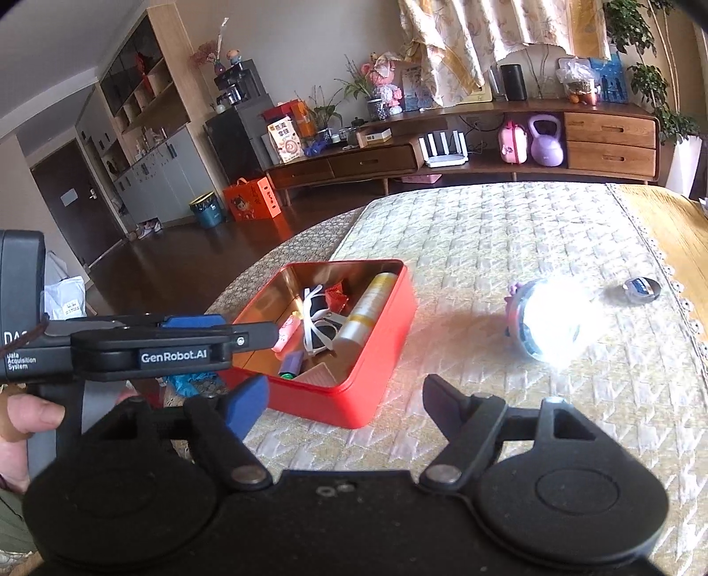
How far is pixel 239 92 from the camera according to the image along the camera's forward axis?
2.05 m

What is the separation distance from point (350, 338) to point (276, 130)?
219.0 cm

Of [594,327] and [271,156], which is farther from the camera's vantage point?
[271,156]

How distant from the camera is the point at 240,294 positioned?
56.8cm

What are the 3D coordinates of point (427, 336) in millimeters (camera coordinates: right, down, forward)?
(86, 36, 348)

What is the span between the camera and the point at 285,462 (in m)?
0.28

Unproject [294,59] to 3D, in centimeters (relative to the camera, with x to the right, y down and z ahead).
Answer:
(-37.1, -170.8, 184.0)

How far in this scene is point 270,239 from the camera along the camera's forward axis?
2055mm

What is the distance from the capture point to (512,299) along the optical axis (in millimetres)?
291

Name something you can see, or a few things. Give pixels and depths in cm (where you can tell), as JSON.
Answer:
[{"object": "red tin box", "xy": [381, 381], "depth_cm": 30.1}, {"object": "round gold-rimmed mirror", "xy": [553, 324]}, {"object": "small round tin", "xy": [640, 288]}]

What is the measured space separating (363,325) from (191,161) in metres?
2.99

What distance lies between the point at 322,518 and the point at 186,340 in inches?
5.08

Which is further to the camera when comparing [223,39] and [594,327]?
[223,39]

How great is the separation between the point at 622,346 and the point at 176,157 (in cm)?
340.8

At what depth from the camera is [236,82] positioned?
6.652 feet

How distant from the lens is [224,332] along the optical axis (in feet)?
0.56

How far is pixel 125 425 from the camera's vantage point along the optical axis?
0.231 ft

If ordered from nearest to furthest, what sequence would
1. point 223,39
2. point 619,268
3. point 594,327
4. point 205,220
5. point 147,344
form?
point 147,344, point 594,327, point 619,268, point 223,39, point 205,220
